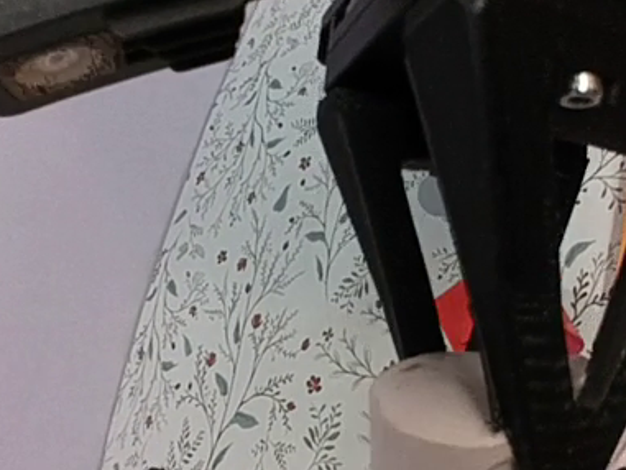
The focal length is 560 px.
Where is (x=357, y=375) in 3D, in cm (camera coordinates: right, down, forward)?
(3.5, 11.4, 44.6)

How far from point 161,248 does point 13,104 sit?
0.66 metres

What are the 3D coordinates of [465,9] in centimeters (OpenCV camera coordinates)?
(1.8, -2.8, 6.3)

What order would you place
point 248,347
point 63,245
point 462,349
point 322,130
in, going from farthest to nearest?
point 63,245
point 248,347
point 462,349
point 322,130

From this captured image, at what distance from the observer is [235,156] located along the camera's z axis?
0.69 m

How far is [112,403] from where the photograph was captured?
2.220ft

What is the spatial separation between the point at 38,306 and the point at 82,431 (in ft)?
0.55

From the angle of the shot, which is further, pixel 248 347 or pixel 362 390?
pixel 248 347

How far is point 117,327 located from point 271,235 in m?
0.26

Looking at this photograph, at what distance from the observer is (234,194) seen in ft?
2.16

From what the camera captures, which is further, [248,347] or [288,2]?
[288,2]

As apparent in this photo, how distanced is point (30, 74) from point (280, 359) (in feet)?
1.50

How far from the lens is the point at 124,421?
65.1cm

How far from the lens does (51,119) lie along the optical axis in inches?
24.30

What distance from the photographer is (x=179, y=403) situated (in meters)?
0.59

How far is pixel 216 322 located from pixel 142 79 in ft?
1.11

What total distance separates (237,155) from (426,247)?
32.3 centimetres

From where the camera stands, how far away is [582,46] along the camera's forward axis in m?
0.07

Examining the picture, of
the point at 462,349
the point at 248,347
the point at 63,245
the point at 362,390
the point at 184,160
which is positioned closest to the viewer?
the point at 462,349

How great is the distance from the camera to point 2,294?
579mm

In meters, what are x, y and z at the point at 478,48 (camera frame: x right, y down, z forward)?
(0.020, -0.023, 0.064)

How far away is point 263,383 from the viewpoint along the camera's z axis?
51.3 centimetres

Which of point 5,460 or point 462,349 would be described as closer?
point 462,349
